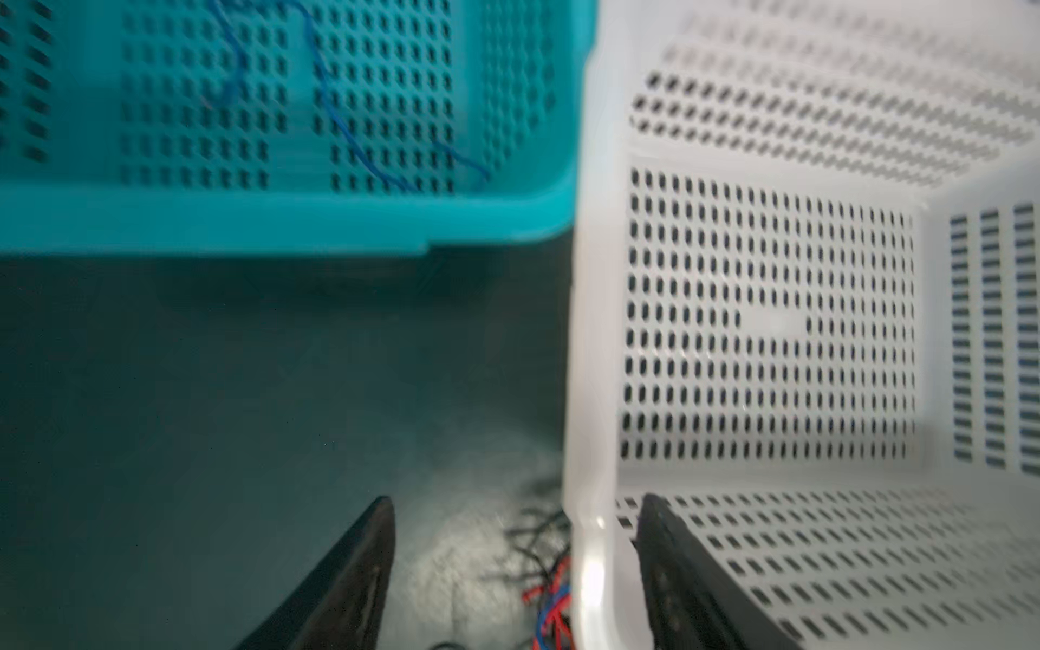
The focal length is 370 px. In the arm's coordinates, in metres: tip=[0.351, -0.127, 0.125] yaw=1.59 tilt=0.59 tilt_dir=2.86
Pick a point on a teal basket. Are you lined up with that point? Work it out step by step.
Teal basket: at (282, 220)
Where the gripper would land: (470, 429)
Offset right in the image ≈ -0.062 m
Offset up in the image ≈ 0.076 m
Image right, in the arm's axes = (cos(yaw), sin(yaw)) = (cos(1.59), sin(1.59)) = (-0.019, 1.000)
Image up, in the arm's axes = (-sin(yaw), cos(yaw)) = (-1.000, -0.019)
Move = offset right × image right + offset up × image up = -0.062 × (-0.019, 1.000) + 0.076 × (-1.000, -0.019) = (-0.075, -0.063) m
Target = tip + move = (0.351, -0.127) + (-0.075, -0.063) = (0.276, -0.190) m
Distance to move = √((-0.075)² + (-0.063)²) = 0.098 m
Lined up (within 0.02 m)? 0.098 ≥ 0.02, so no
